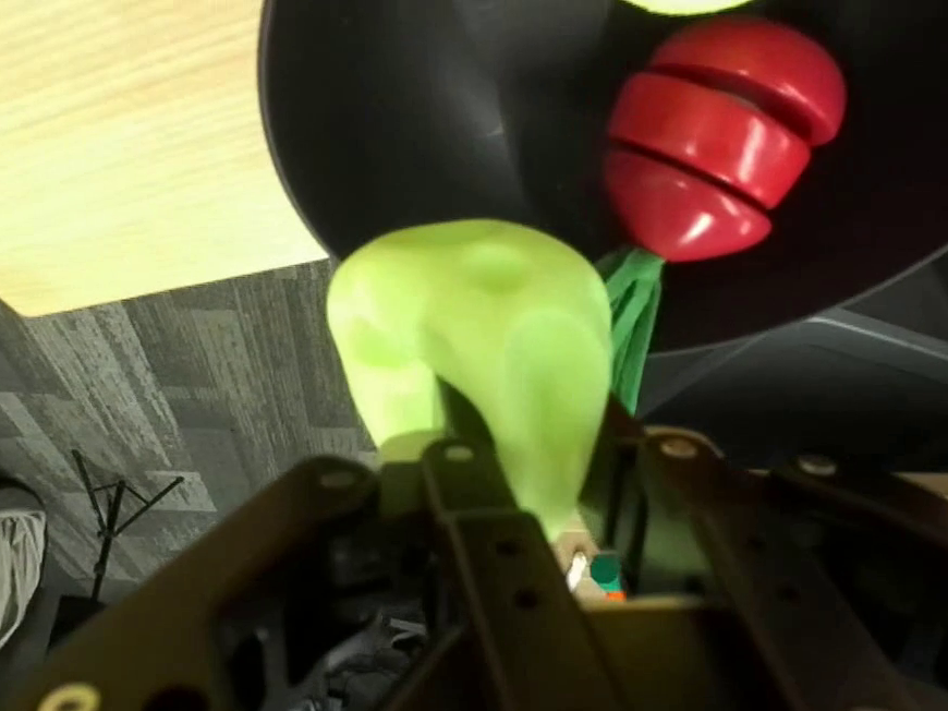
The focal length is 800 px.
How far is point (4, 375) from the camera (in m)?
1.976
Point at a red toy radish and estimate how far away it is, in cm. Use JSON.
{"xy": [731, 105], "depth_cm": 18.0}
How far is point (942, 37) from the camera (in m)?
0.183
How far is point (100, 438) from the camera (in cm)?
223.0
